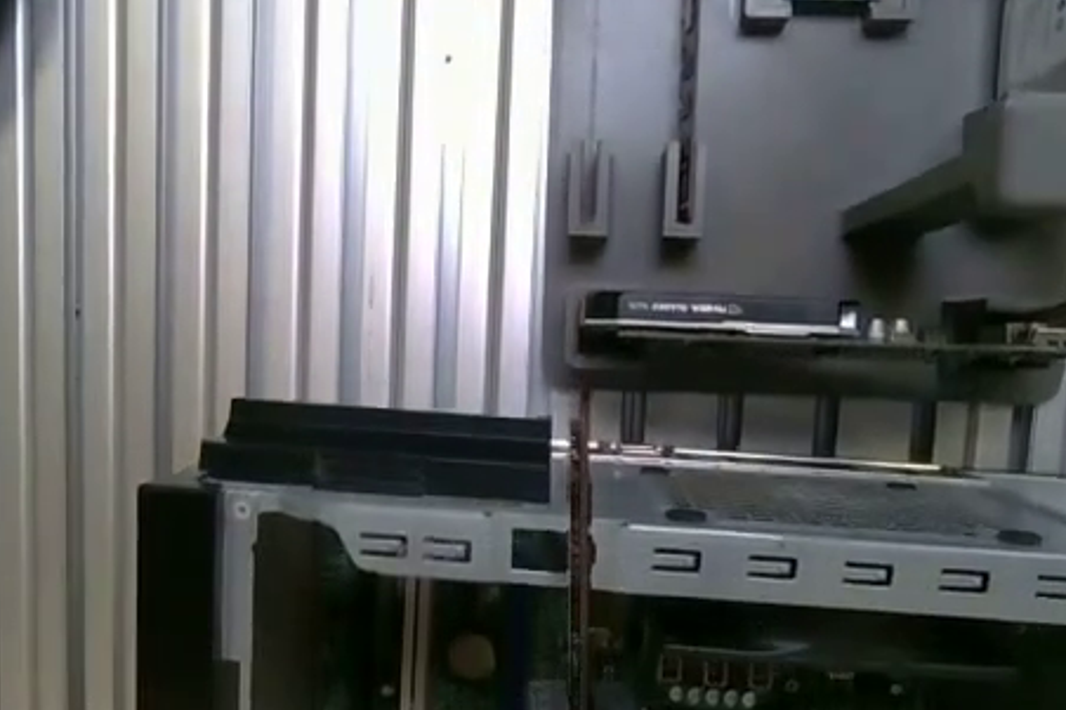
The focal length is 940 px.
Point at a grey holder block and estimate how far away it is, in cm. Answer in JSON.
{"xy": [1036, 161], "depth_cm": 22.9}
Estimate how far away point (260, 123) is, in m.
0.38
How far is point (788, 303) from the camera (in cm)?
30.1
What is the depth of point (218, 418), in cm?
39.3
